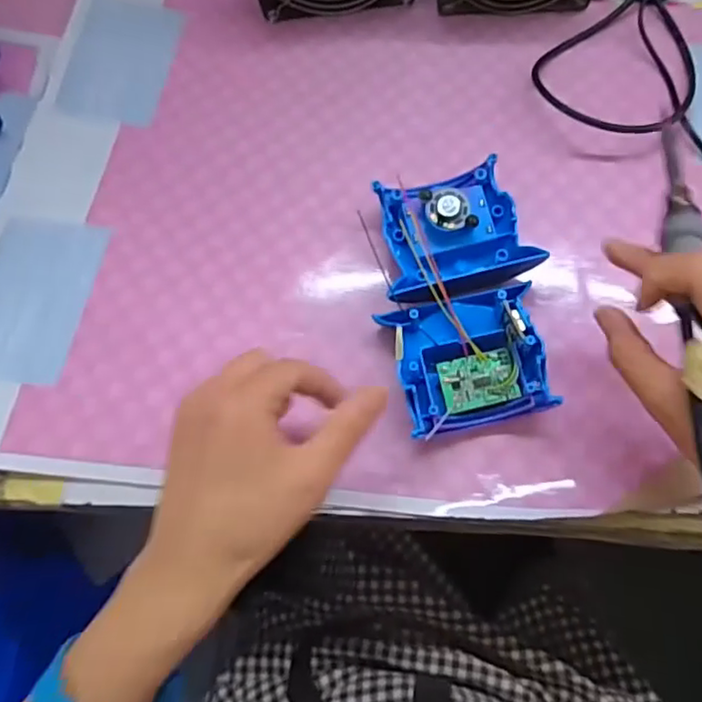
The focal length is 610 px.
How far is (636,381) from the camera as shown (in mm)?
274

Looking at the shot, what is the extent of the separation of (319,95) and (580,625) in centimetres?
46.2

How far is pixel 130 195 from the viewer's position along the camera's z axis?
17.18 inches

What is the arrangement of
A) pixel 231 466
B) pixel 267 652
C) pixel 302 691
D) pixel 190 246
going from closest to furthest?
pixel 231 466, pixel 302 691, pixel 190 246, pixel 267 652

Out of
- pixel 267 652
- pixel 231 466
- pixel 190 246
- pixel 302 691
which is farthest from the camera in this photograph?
pixel 267 652

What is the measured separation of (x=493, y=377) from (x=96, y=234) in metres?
0.277

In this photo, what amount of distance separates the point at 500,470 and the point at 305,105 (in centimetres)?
29.4

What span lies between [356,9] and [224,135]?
0.150m

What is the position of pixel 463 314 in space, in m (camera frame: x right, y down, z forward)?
(0.069, -0.024, 0.360)

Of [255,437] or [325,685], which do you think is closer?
[255,437]

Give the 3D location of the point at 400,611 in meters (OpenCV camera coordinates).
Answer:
(0.040, 0.185, 0.466)

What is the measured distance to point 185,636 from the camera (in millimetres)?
276

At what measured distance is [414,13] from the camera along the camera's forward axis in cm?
45.5

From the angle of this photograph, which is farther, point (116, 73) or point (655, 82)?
point (116, 73)

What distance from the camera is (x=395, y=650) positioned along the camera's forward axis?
0.461 meters

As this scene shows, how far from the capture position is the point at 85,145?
44.6 cm

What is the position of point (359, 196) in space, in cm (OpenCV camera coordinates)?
(0.8, -10.9, 41.7)

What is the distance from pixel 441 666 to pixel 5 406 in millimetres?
331

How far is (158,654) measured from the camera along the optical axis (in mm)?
273

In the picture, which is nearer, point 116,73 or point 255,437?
point 255,437

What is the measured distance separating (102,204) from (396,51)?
24.0 centimetres

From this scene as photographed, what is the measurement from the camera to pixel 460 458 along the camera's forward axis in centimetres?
35.8

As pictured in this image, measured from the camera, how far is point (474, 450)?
0.359 m
